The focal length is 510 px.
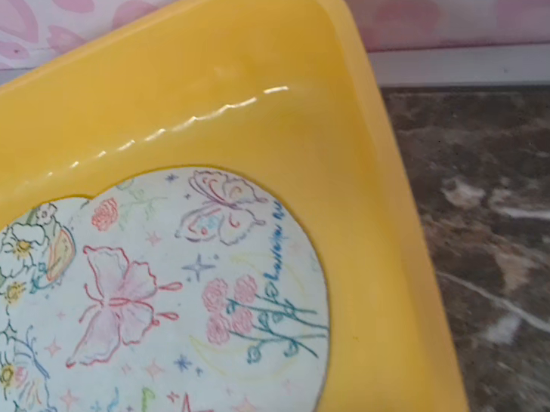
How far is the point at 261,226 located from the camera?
262 mm

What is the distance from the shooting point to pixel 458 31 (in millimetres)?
284

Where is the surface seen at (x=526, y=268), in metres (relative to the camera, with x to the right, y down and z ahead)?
(0.099, 0.023, 0.232)

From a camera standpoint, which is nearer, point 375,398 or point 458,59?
point 375,398

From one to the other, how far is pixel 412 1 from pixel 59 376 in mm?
261

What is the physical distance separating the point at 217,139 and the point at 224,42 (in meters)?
0.054

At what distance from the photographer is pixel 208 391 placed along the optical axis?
0.239 meters

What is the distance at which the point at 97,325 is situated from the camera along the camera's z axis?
26.7 cm

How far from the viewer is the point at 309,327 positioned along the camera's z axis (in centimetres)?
23.7

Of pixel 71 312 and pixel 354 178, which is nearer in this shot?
pixel 354 178

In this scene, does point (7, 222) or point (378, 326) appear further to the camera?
point (7, 222)

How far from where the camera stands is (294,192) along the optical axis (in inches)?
10.48

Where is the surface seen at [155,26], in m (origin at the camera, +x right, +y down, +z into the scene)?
(-0.061, -0.085, 0.247)

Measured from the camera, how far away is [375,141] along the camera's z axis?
0.189 meters

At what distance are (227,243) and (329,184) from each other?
58 mm

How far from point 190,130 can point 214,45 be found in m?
0.053

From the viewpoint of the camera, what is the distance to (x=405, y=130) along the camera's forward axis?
0.267 m
